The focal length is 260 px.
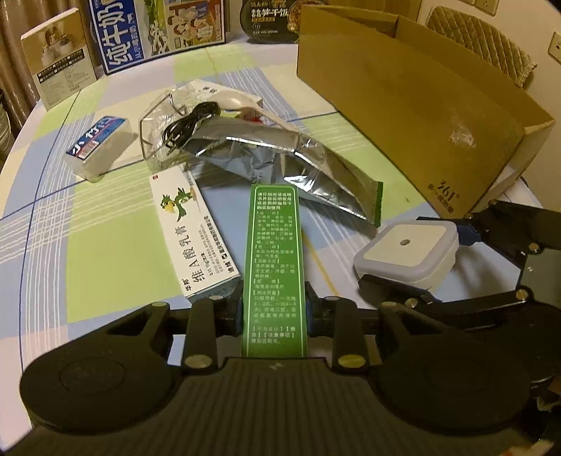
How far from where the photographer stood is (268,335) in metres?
0.106

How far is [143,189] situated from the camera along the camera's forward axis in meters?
0.238

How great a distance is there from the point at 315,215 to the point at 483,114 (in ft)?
0.552

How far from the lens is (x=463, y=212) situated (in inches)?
7.66

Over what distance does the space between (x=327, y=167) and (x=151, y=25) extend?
1.607 ft

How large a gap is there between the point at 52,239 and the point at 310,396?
283 mm

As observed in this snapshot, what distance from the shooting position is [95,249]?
197 millimetres

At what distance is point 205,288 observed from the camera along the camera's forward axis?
156 mm

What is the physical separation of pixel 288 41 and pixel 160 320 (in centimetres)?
59.4

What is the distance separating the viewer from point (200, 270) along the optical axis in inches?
6.38

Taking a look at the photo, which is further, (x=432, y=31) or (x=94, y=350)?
(x=432, y=31)

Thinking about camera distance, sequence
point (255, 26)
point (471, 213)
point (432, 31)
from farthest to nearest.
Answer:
1. point (255, 26)
2. point (432, 31)
3. point (471, 213)

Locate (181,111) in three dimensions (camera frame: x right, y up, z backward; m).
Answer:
(-0.099, 0.117, -0.243)

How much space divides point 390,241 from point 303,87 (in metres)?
0.293

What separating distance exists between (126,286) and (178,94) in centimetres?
20.2

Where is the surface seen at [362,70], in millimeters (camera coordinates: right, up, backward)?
(96, 169, -244)

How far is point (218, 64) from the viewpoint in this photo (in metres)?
0.404

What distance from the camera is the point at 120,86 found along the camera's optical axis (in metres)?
0.371

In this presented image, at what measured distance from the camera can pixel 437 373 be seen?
4.7 centimetres

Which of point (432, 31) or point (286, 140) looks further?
point (432, 31)

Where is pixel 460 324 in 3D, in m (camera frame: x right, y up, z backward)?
(0.089, -0.049, -0.095)

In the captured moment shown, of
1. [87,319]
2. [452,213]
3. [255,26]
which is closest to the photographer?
[87,319]
